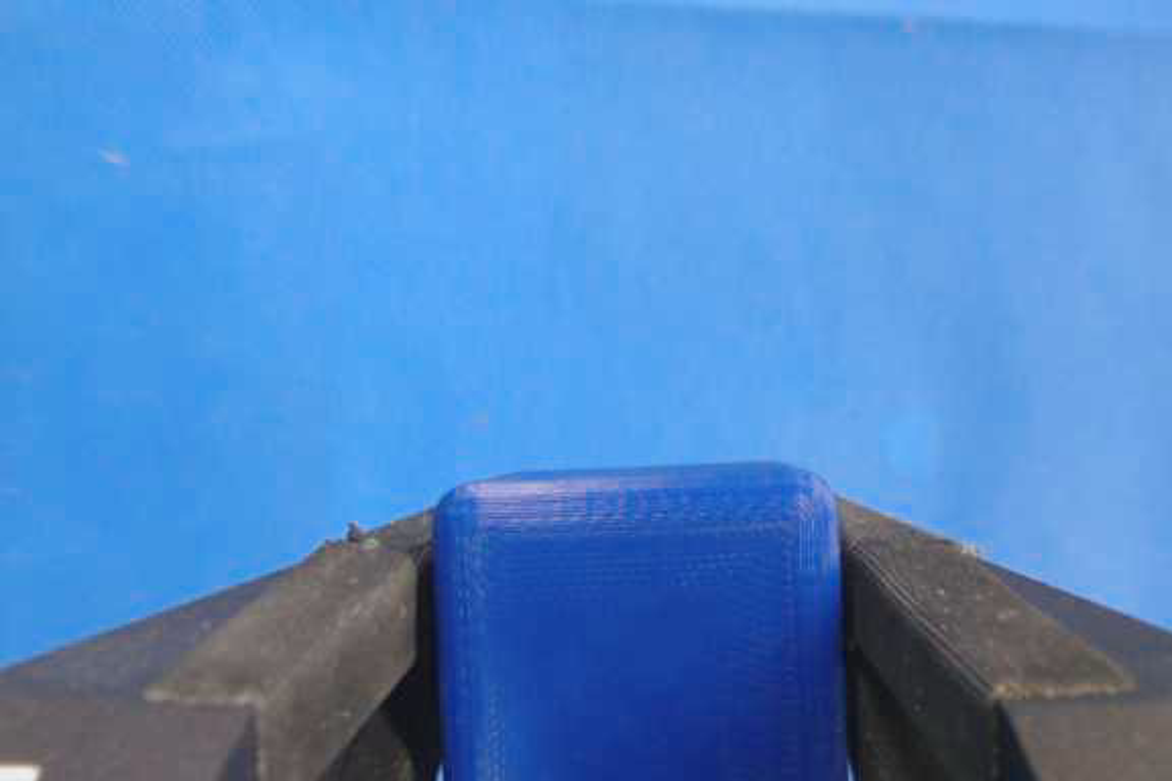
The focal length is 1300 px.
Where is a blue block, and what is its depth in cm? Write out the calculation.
Location: (643, 682)
Edges: (440, 672), (841, 658)
Size in pixels = sqrt((841 - 440)**2 + (672 - 658)**2) = 401 px
Real size ~ 3.9 cm
Depth = focal length * real size / size in pixels = 1300 * 3.9 / 401 = 12.6 cm
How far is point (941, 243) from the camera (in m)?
0.272
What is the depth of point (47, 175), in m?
0.268
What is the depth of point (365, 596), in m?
0.121
